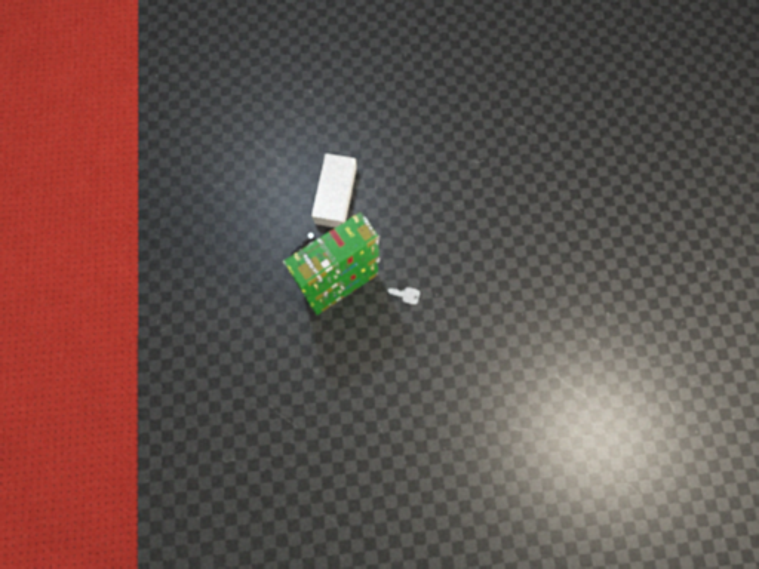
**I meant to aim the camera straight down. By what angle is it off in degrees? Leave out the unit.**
14

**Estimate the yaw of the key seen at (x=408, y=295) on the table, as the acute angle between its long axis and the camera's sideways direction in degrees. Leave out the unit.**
16

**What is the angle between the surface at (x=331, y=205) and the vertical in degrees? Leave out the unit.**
90

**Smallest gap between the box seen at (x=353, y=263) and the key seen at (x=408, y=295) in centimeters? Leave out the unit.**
2.4

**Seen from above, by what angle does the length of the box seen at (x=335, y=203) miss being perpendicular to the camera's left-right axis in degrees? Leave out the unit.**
8

